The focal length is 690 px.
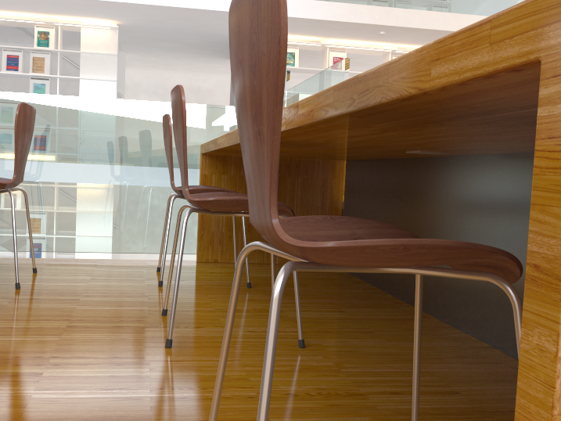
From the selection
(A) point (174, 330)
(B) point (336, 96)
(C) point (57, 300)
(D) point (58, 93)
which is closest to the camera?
(B) point (336, 96)

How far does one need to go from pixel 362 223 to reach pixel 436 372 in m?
0.74

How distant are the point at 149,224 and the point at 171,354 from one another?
6.09ft

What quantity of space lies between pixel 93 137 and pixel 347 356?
2101 millimetres

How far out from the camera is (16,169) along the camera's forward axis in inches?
104

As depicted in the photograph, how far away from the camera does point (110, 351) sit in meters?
1.74

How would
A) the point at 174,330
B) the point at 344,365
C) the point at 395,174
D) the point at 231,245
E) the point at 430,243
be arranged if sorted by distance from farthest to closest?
the point at 231,245 → the point at 395,174 → the point at 174,330 → the point at 344,365 → the point at 430,243

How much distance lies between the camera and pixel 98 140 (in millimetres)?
3448

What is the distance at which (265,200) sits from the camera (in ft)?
2.78

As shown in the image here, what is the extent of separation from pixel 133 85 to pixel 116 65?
4160mm

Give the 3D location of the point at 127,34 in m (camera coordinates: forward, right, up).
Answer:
(9.71, -2.13, 2.46)

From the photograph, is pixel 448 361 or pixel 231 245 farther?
pixel 231 245

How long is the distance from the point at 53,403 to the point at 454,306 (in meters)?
1.37

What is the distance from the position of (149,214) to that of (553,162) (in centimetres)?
317

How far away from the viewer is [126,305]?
92.3 inches

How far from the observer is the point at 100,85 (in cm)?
904

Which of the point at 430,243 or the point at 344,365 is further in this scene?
the point at 344,365

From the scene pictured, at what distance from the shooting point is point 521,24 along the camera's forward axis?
54cm

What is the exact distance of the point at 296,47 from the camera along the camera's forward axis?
9592mm

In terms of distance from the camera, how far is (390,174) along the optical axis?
2.89 metres

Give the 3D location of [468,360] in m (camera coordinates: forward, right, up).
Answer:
(1.84, 0.50, -0.40)

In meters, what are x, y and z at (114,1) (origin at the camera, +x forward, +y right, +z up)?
(7.88, -1.88, 2.36)

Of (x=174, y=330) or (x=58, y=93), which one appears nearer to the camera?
(x=174, y=330)
